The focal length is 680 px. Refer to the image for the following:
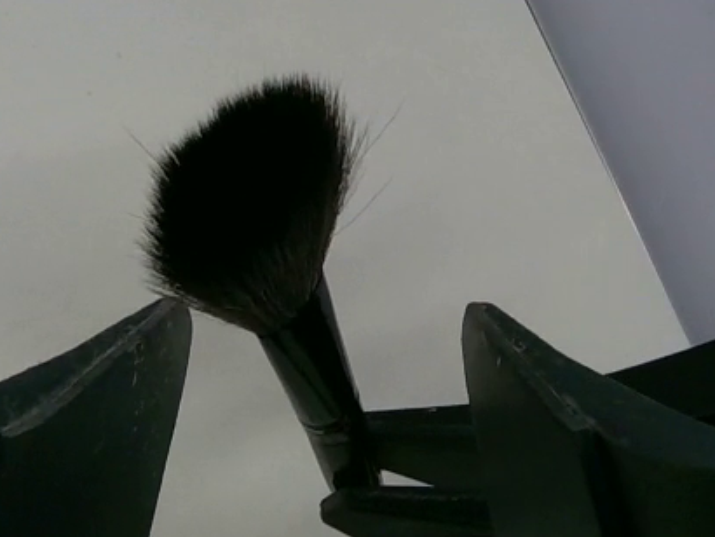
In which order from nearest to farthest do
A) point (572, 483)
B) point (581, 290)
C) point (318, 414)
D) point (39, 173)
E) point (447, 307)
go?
point (572, 483), point (318, 414), point (39, 173), point (447, 307), point (581, 290)

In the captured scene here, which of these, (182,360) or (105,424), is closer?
(105,424)

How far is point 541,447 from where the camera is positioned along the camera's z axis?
92mm

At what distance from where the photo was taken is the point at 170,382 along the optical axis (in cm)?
13.9

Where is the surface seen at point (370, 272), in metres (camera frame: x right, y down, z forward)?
(0.010, 0.003, 0.510)

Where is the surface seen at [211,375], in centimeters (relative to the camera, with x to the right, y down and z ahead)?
(-8.9, 6.5, 42.0)

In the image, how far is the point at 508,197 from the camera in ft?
2.04

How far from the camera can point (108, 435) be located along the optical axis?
0.344 feet

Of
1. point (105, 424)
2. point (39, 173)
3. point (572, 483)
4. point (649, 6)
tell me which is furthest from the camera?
point (649, 6)

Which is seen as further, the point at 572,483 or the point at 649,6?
the point at 649,6

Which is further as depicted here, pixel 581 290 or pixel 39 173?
pixel 581 290

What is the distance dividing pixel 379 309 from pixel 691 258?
41.1cm

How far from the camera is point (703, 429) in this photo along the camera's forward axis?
0.262 feet

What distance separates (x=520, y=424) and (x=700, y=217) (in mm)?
698

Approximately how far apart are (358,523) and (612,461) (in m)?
0.11

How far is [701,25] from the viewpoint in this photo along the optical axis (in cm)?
66.8

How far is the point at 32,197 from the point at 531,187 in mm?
434

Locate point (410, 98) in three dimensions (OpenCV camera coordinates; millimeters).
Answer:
(47, -150, 597)

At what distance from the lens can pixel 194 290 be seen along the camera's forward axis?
3.79 inches

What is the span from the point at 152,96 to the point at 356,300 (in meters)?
0.20

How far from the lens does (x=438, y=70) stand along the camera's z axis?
0.63 m

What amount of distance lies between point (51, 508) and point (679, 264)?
0.76m

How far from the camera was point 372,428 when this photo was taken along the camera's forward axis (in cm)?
17.5
